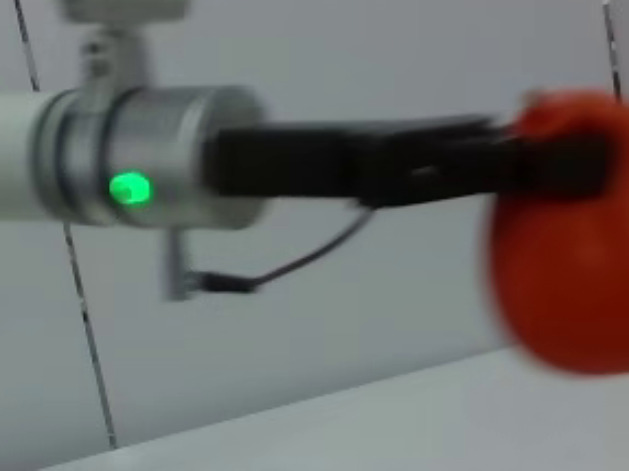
Q1. which is deeper pixel (553,202) or pixel (88,307)
A1. pixel (88,307)

Q2. In terms of distance to the camera, which is greater: pixel (250,401) or pixel (564,423)?
A2. pixel (250,401)

Q3. Give me the range from the camera to pixel (187,312). Spell it out.
A3. thirty-five inches

Q4. distance from camera to pixel (101,320)? Spell it out.
A4. thirty-five inches

Q5. what depth is pixel (380,283) at
Spell it out.
A5. thirty-seven inches

